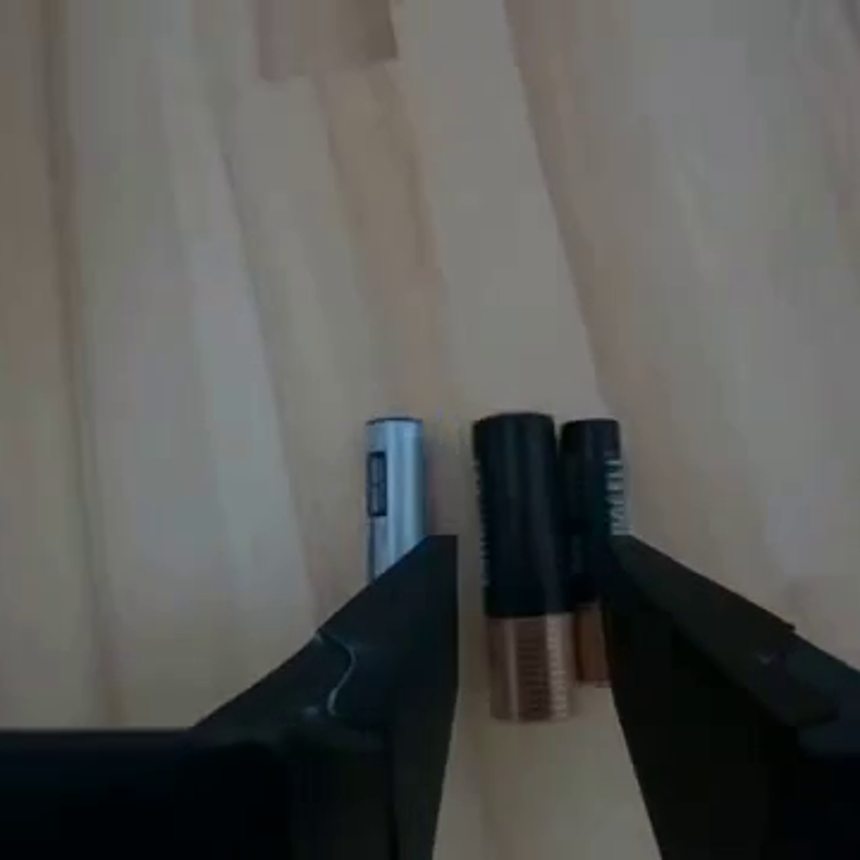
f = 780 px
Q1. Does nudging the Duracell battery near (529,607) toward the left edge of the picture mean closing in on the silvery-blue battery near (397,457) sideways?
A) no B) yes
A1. B

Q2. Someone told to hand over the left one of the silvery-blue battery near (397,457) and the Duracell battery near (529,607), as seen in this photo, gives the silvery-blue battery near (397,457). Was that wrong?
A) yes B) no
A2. B

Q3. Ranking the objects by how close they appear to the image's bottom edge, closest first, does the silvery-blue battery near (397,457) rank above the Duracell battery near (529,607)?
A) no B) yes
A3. A

